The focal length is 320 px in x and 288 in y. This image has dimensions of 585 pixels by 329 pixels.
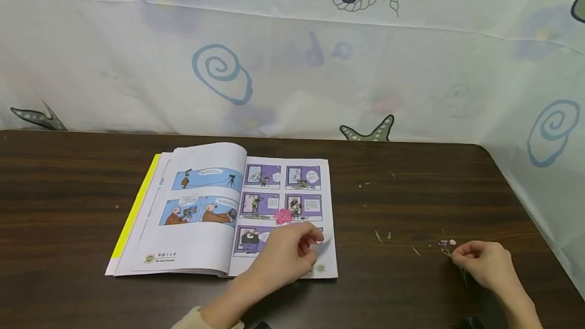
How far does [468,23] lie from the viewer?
49.0 centimetres

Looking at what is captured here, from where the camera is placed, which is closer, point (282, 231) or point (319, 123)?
point (282, 231)

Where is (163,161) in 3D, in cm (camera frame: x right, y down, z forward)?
(-23.0, -0.6, 58.1)

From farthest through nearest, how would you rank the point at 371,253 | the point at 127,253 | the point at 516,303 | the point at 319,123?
the point at 319,123 > the point at 371,253 > the point at 127,253 > the point at 516,303

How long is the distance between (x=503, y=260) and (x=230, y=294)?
14.99 inches

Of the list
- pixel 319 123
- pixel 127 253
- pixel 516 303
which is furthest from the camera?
pixel 319 123

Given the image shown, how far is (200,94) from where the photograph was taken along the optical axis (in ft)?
1.96

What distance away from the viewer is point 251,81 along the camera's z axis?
0.58 m

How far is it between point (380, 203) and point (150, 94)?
0.48 metres

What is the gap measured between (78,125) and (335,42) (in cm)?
52.8

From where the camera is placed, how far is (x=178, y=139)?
66.8 centimetres

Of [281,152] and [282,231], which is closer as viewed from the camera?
[282,231]

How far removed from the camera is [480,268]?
0.45m

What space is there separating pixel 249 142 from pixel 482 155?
20.59 inches

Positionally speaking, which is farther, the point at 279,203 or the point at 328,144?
the point at 328,144

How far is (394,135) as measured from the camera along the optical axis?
702mm

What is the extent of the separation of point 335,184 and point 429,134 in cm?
27.5

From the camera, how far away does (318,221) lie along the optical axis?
52.8 cm

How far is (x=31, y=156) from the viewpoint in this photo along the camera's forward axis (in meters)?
0.61

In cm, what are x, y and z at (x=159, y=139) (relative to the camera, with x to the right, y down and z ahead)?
(-26.9, -5.6, 65.6)

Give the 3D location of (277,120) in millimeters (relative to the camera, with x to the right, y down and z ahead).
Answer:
(-30, -100, 650)

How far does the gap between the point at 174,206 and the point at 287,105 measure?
288 mm

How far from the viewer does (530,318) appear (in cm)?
39.3
